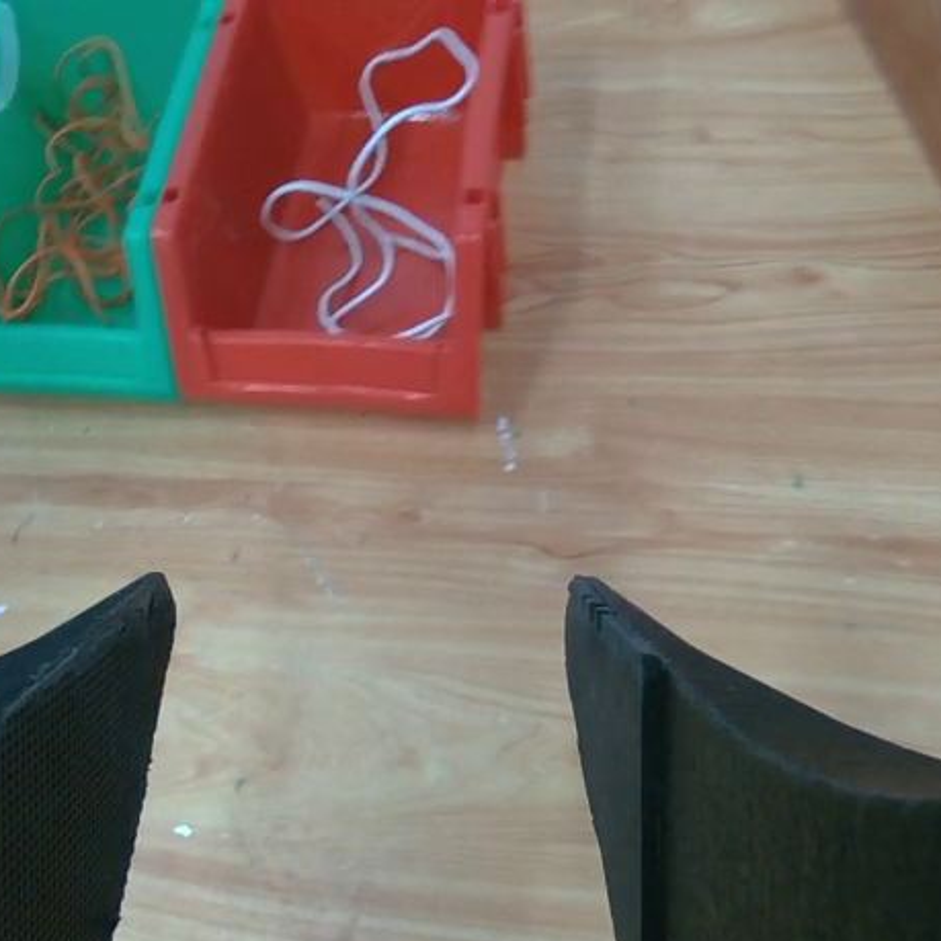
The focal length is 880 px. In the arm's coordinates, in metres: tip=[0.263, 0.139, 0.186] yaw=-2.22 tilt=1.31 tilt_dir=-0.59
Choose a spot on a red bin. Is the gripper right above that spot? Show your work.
Red bin: at (277, 128)
Going straight down, the gripper lands at: (495, 753)
Offset right in the image ≈ -0.082 m
Offset up in the image ≈ 0.267 m
Image right, in the arm's axes = (cos(yaw), sin(yaw)) = (cos(-2.22), sin(-2.22)) = (-0.605, -0.797)
Image up, in the arm's axes = (-sin(yaw), cos(yaw)) = (0.797, -0.605)
Move = offset right × image right + offset up × image up = -0.082 × (-0.605, -0.797) + 0.267 × (0.797, -0.605) = (0.262, -0.096) m
Target = tip + move = (0.263, 0.139) + (0.262, -0.096) = (0.525, 0.043) m
Length of the move = √(0.262² + (-0.096)²) = 0.279 m
Lined up (within 0.02 m)? 0.279 ≥ 0.02, so no
